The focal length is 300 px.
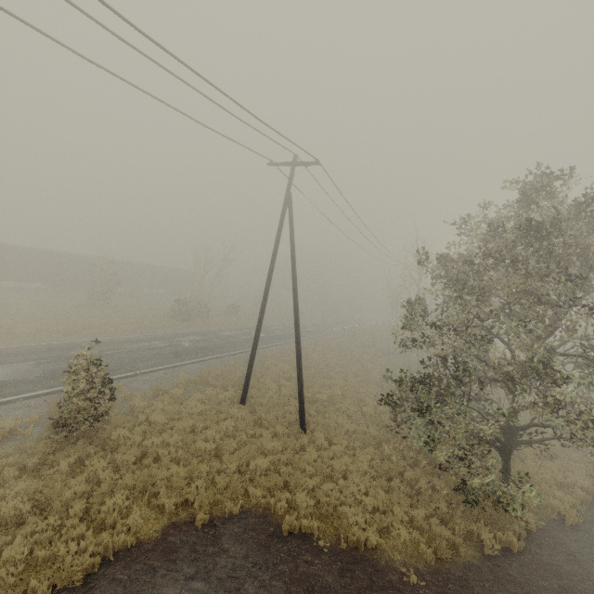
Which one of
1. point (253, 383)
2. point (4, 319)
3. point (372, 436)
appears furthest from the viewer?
point (4, 319)

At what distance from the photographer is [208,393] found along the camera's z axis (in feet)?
49.9

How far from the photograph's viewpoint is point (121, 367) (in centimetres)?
1675

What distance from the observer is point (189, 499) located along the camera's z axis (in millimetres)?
8266

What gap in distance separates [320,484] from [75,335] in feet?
69.2

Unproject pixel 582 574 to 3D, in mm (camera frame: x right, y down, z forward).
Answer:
(7980, 7773, 8305)

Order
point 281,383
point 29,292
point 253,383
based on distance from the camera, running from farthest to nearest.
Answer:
point 29,292, point 281,383, point 253,383

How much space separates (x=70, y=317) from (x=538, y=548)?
33.5m

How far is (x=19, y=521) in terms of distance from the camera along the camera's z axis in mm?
7020

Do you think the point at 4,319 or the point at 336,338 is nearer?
the point at 4,319

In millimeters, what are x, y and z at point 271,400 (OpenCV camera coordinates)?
(-1303, 5284, 15164)

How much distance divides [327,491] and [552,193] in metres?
11.3

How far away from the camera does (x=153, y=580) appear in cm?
637

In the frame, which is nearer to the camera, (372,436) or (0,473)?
(0,473)

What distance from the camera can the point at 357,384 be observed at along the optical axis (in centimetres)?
2102

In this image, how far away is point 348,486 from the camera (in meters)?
10.1

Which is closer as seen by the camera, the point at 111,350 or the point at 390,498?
the point at 390,498

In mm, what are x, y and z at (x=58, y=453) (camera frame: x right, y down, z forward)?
(-7242, 4739, 9000)

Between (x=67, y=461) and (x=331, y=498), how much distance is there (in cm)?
788

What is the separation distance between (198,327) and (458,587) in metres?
29.1

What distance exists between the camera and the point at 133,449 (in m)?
9.88
